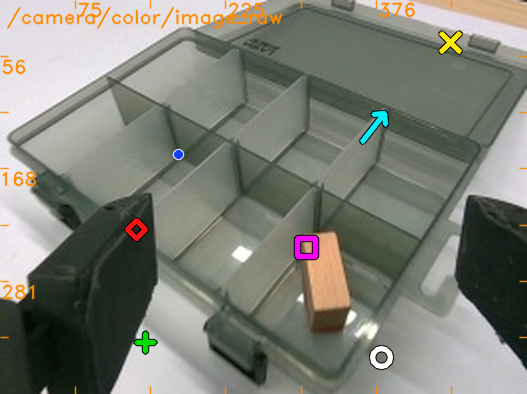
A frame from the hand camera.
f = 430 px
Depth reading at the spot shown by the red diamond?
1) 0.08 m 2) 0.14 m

1

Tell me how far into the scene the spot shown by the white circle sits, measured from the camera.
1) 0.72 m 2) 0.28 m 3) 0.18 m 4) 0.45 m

3

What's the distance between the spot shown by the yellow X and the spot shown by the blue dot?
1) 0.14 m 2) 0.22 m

2

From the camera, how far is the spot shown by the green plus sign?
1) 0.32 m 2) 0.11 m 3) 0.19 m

3

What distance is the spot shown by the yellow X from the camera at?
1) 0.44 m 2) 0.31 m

2

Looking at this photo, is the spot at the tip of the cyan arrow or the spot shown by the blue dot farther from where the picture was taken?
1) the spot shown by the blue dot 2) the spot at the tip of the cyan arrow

1

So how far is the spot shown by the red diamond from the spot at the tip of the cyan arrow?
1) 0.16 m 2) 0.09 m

1

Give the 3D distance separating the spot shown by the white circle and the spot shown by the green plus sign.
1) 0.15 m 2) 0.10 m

2

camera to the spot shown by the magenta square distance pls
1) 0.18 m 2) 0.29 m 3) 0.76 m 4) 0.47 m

1

